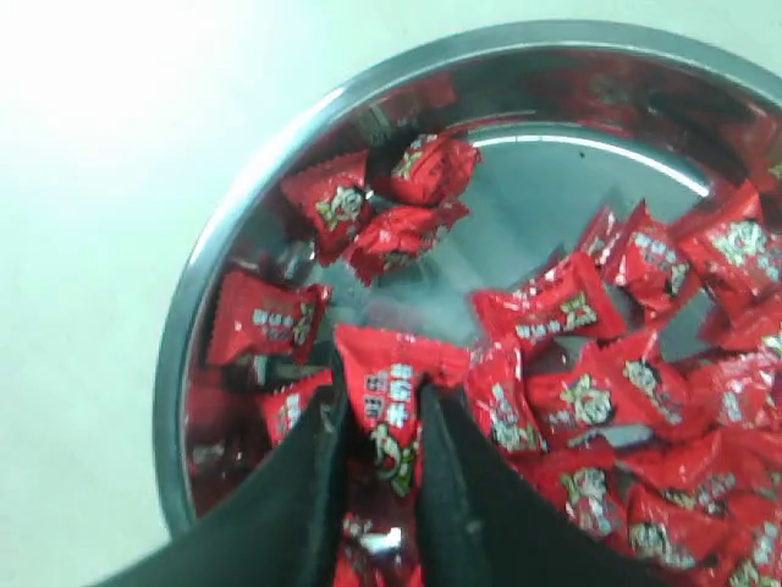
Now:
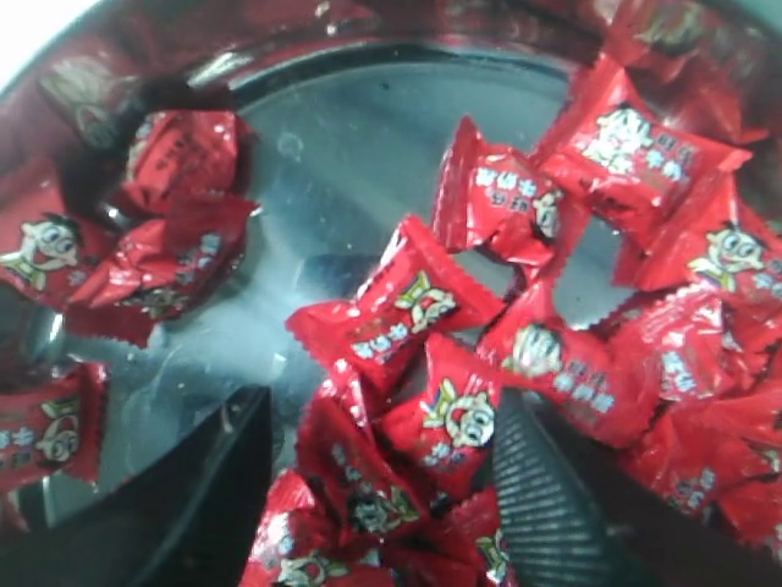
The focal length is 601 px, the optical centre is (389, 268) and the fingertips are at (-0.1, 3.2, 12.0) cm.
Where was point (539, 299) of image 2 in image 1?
[653, 334]
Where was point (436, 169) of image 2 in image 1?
[596, 224]
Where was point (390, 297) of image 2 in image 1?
[557, 302]
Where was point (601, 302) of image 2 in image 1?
[686, 348]
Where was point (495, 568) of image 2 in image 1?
[572, 495]
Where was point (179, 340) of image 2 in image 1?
[386, 287]
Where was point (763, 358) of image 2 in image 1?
out of view
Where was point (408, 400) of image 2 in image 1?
[547, 374]
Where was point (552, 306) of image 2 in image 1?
[659, 341]
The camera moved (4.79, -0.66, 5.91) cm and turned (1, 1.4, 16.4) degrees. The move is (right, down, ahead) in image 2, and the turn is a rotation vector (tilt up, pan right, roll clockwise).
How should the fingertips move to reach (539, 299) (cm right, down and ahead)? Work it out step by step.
In image 1: (653, 334)
Lens distortion: small
With the camera's turn undone = (653, 334) rotated by (-1, -1.4, -16.4) degrees = (645, 269)
Parallax in x = 645 - 539 = 106 px
Pixels from centre = 645 - 389 = 256 px
Depth = (focal length * move right - pixels from centre * move ahead) / parallax = (601 * 4.79 - 256 * 5.91) / 106 = (2878.79 - 1512.96) / 106 = 1365.83 / 106 = 12.9 cm
Right of the camera = (x - centre x) * depth / focal length = (539 - 389) * 12.9 / 601 = 3.2 cm
Down from the camera = (y - centre y) * depth / focal length = (299 - 268) * 12.9 / 601 = 0.7 cm
From the fingertips = (right, down, depth) - fingertips = (3.2, 0.7, 12.9) - (-0.1, 3.2, 12.0) = (3.3, -2.5, 0.9) cm
Between the fingers? no
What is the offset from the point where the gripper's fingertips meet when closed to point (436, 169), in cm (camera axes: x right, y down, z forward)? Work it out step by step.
In image 1: (596, 224)
Lens distortion: small
With the camera's turn undone = (596, 224) rotated by (-1, -1.4, -16.4) degrees = (560, 181)
Parallax in x = 560 - 436 = 124 px
Pixels from centre = 560 - 389 = 171 px
Depth = (focal length * move right - pixels from centre * move ahead) / parallax = (601 * 4.79 - 171 * 5.91) / 124 = (2878.79 - 1010.61) / 124 = 1868.18 / 124 = 15.1 cm
Right of the camera = (x - centre x) * depth / focal length = (436 - 389) * 15.1 / 601 = 1.2 cm
Down from the camera = (y - centre y) * depth / focal length = (169 - 268) * 15.1 / 601 = -2.5 cm
From the fingertips = (right, down, depth) - fingertips = (1.2, -2.5, 15.1) - (-0.1, 3.2, 12.0) = (1.3, -5.7, 3.1) cm
Between the fingers? no
